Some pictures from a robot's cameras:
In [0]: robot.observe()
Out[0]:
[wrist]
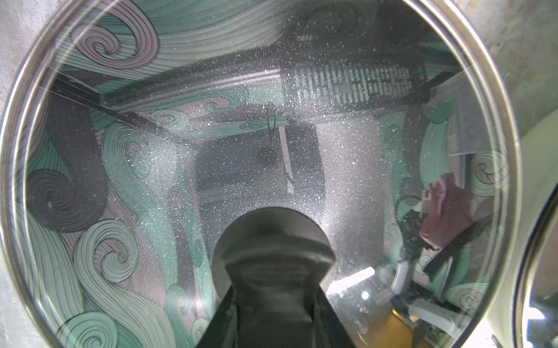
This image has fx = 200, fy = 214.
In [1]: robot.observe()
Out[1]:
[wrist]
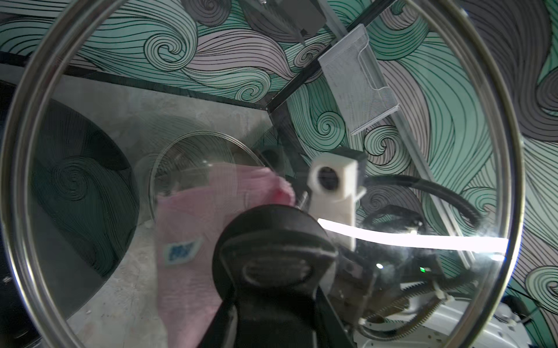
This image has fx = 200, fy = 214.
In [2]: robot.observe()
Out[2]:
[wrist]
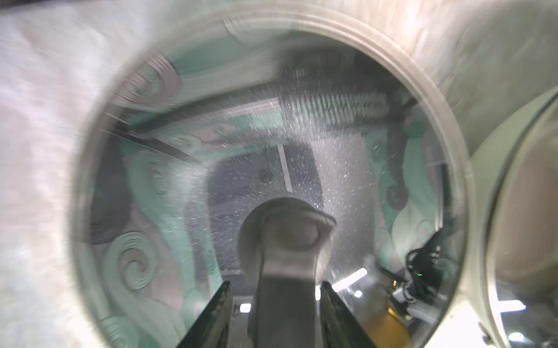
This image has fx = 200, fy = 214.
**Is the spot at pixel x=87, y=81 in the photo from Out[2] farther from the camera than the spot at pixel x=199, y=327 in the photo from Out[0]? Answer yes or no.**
Yes.

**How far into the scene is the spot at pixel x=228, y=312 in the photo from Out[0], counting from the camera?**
72 millimetres.

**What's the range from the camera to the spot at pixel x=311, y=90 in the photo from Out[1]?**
774 millimetres.

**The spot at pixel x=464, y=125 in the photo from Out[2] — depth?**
244 millimetres.

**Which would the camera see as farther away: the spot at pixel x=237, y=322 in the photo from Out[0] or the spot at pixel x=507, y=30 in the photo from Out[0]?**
The spot at pixel x=507, y=30 in the photo from Out[0].

